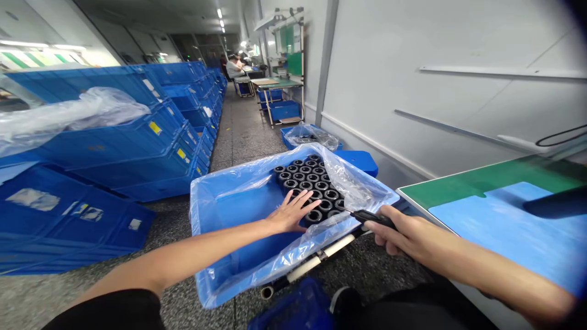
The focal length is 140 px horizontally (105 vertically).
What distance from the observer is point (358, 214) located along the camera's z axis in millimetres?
260

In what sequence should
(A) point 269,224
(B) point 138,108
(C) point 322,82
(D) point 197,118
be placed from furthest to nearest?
(D) point 197,118
(C) point 322,82
(B) point 138,108
(A) point 269,224

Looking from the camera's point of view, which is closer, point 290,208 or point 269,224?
point 269,224

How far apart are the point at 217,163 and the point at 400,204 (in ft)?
6.571

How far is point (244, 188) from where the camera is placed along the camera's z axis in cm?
60.8

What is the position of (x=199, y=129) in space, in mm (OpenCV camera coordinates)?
(-1214, -624, 1883)

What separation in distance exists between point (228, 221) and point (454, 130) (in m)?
1.315

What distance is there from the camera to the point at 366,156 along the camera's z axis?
3.643ft

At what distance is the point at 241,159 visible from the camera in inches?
77.80

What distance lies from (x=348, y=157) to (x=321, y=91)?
1360 mm

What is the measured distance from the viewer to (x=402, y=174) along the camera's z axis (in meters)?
1.203

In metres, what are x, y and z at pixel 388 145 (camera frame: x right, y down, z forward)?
(0.797, -0.207, 1.163)

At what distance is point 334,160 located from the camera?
0.565m

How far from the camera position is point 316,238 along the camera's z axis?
315mm

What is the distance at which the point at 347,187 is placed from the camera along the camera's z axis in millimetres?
495

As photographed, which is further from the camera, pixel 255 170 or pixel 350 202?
pixel 255 170

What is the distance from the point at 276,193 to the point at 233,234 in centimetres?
31.2

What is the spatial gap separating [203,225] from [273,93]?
3301 mm

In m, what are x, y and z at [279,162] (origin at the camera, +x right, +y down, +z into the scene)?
(-0.047, -0.010, 0.588)

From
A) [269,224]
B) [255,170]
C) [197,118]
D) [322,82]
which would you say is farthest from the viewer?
[197,118]

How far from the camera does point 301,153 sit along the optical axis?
62.4 cm

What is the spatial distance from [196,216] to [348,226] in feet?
1.291
